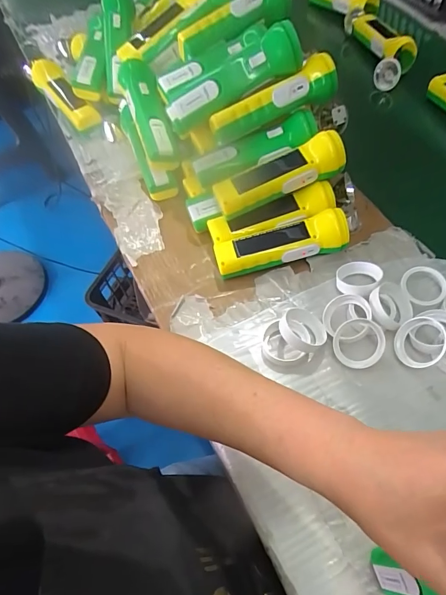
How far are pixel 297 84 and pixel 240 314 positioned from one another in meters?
0.283

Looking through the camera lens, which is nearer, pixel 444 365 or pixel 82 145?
pixel 444 365

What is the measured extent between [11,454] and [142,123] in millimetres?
479

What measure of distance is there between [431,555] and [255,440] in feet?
0.390

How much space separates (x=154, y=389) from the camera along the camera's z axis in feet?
0.891

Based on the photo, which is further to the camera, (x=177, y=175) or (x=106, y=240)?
(x=106, y=240)

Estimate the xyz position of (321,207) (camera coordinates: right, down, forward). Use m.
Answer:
(0.126, -0.104, 0.481)

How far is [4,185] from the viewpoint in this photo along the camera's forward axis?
1856mm

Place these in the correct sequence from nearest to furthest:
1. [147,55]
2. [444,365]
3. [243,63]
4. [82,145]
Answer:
[444,365] < [243,63] < [147,55] < [82,145]

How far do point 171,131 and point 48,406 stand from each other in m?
0.428

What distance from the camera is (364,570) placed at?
26.8 centimetres

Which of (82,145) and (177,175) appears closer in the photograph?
(177,175)

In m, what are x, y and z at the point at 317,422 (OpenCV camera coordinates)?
(0.062, 0.083, 0.223)

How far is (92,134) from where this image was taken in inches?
27.14

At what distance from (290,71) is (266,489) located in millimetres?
482

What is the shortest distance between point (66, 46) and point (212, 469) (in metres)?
0.778

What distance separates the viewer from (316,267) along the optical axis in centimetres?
47.7

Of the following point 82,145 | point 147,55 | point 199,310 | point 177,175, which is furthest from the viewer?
point 82,145

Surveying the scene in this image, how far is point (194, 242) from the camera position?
0.528m

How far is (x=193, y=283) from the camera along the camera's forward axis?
1.580 feet

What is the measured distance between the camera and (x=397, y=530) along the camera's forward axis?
16.6 centimetres

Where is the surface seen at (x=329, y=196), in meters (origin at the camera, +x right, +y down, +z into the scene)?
(0.137, -0.118, 0.485)

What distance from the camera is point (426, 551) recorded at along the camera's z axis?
6.28 inches
